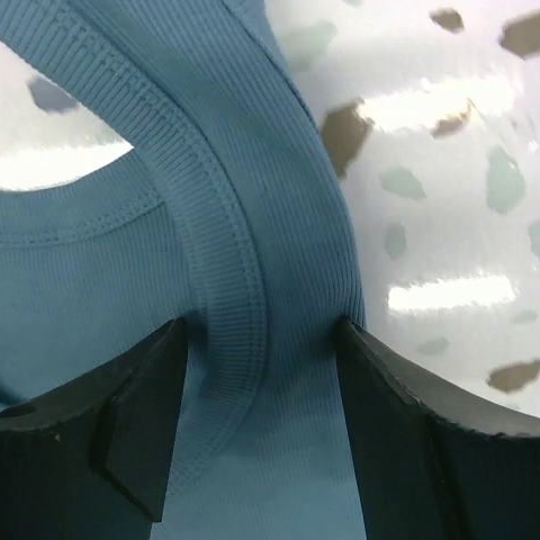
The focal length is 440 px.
Is the gripper more to the left than the ribbed cloth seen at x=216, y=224 is? No
Forward distance along the gripper's pointing direction, fingertips to the ribbed cloth (centimeters)? Digits only. 1.7
